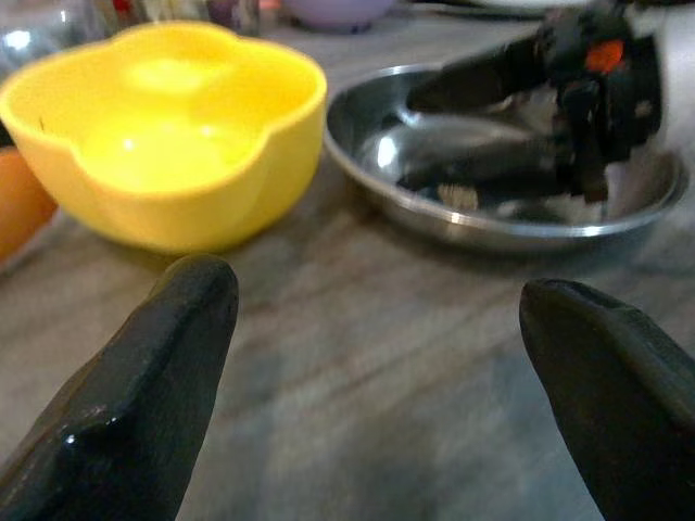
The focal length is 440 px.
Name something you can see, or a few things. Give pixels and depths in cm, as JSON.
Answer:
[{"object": "steel bowl", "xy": [456, 221], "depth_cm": 15.8}, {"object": "yellow bowl", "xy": [163, 141], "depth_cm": 20.6}]

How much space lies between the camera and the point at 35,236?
17.6 cm

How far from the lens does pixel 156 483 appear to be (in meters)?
0.062

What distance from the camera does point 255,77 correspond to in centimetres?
20.2

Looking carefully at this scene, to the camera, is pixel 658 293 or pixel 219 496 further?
pixel 658 293

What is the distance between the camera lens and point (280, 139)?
13.6cm

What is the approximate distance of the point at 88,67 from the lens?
0.181 metres

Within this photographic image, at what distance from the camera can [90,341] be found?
0.140 m

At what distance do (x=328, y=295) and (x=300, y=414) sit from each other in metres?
0.046

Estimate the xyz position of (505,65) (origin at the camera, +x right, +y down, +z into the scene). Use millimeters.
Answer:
(75, -94, 218)

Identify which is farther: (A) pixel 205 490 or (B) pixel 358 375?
(B) pixel 358 375

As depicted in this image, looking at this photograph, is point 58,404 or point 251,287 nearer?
point 58,404

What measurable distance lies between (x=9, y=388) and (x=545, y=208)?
20.6 cm

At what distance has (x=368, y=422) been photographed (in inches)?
4.85

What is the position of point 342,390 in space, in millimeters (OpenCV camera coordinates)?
(-3, 39, 130)

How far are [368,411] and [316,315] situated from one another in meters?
0.039

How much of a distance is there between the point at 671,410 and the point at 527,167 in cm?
14.4

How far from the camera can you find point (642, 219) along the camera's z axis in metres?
0.160
